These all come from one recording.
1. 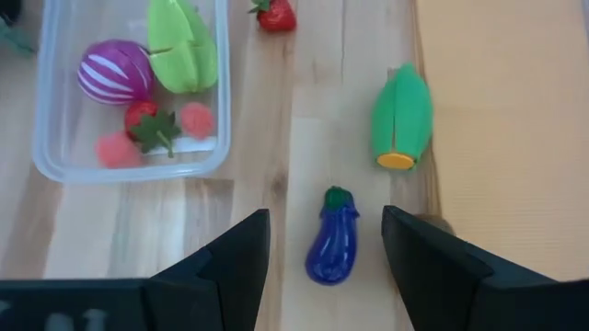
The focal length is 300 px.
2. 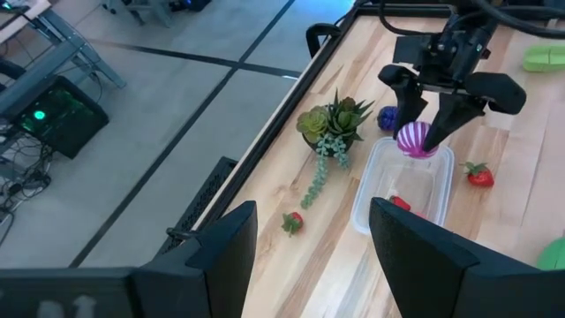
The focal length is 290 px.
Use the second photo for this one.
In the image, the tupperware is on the right.
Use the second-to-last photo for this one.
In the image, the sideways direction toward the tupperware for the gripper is left.
